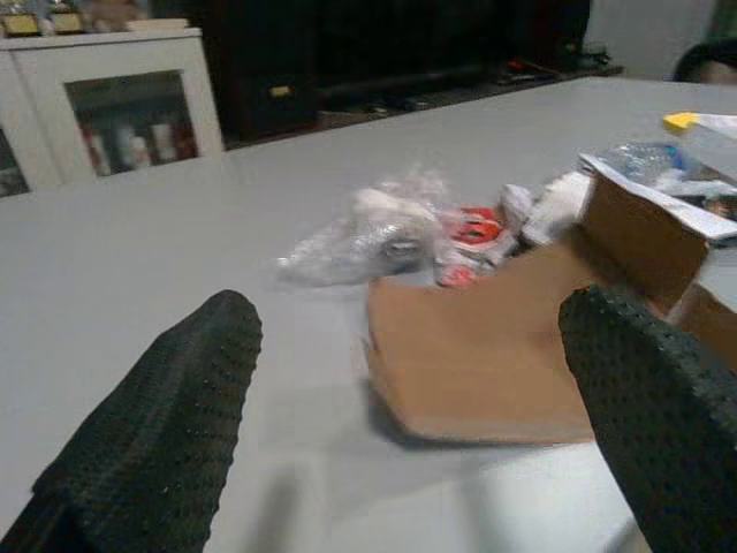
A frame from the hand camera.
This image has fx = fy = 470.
1. From where the camera sits, does the spot at pixel (225, 449) lie nearer than the spot at pixel (334, 506)?
[1] Yes
[2] No
[1] Yes
2. Going by depth from the camera, is the spot at pixel (93, 29) the nearer one relative to the spot at pixel (541, 489)?
[1] No
[2] Yes
[1] No
3. I'm checking: the spot at pixel (13, 163) further than 2000 millimetres from the camera?
[1] No
[2] Yes
[1] No
